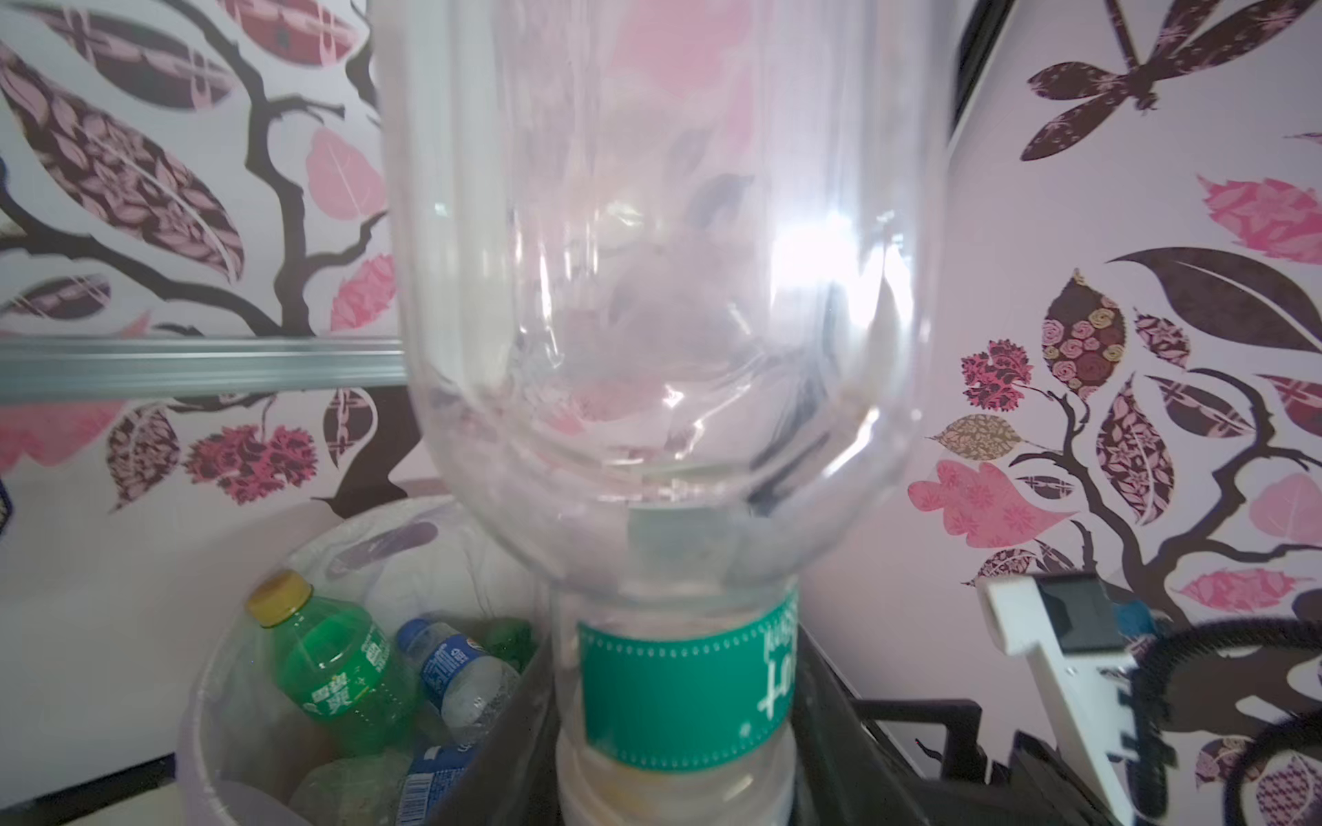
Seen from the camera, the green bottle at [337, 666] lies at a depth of 32 cm.
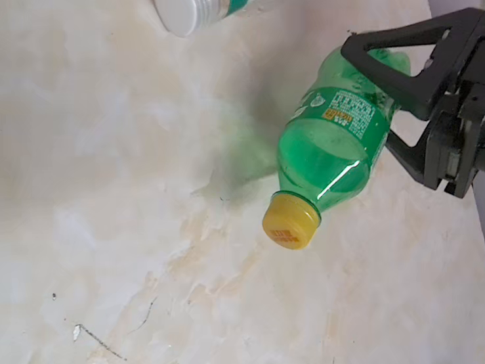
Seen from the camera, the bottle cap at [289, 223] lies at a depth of 27 cm.
